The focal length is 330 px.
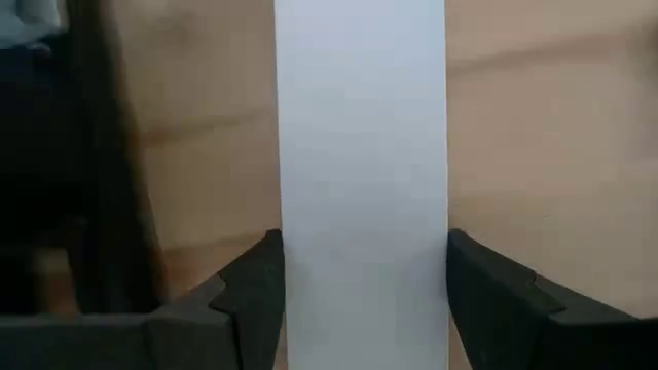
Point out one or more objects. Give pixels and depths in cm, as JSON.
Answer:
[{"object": "flat white cover", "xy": [360, 123], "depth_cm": 10.7}]

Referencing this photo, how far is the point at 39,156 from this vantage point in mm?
93

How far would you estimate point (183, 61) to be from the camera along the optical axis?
0.418ft

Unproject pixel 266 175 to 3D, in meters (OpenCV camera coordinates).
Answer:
(-0.024, -0.005, 0.125)

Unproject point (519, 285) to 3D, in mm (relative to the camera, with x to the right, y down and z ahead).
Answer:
(38, 20, 67)

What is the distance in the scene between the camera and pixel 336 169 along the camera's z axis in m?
0.107

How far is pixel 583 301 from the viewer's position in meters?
0.061

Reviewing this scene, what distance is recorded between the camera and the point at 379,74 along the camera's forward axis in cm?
10.6

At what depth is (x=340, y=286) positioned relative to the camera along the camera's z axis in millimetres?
109

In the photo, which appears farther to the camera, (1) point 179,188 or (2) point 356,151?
(1) point 179,188

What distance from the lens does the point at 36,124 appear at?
3.75 inches

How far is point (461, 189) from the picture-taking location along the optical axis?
115 millimetres

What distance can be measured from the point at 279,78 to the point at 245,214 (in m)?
0.051

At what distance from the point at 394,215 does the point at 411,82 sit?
0.140ft

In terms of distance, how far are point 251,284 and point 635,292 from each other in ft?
0.406

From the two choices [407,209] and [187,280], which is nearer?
[407,209]
